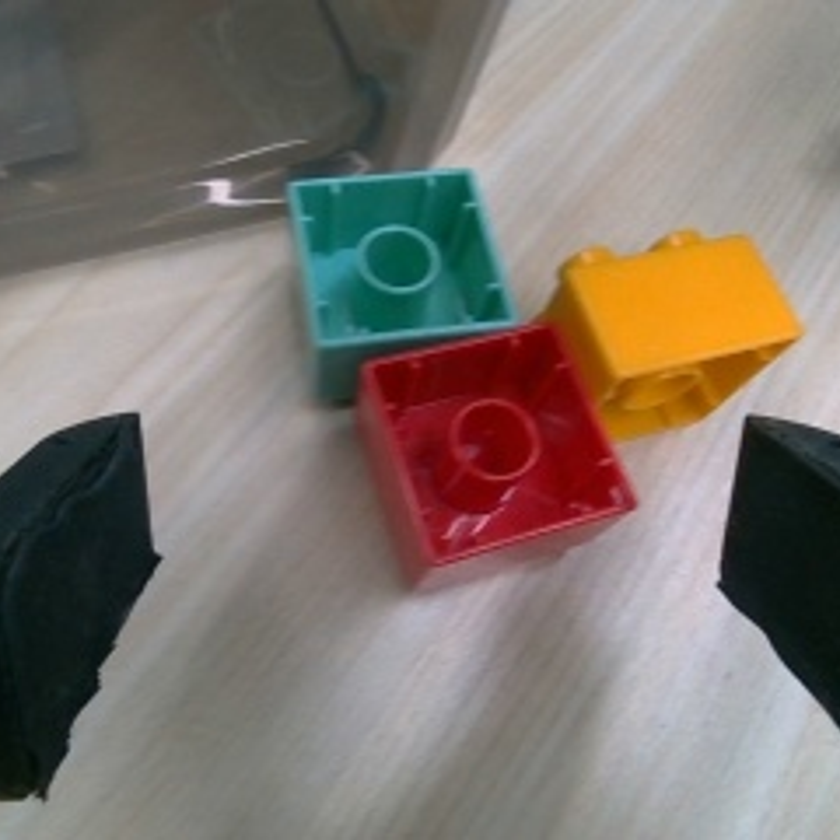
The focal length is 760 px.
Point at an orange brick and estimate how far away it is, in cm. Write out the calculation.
Position in the image: (673, 327)
Edges: (579, 370), (765, 265)
Size in the image = sqrt((765 - 579)^2 + (370 - 265)^2) = 214 px
True size: about 3.4 cm
Depth = focal length * true size / size in the image = 760 * 3.4 / 214 = 12.1 cm
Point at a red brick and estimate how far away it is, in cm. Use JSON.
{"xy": [491, 449], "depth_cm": 11.7}
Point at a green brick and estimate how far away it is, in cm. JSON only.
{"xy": [404, 274], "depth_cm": 13.0}
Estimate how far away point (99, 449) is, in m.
0.08
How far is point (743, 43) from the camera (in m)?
0.18
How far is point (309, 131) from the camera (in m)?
0.16
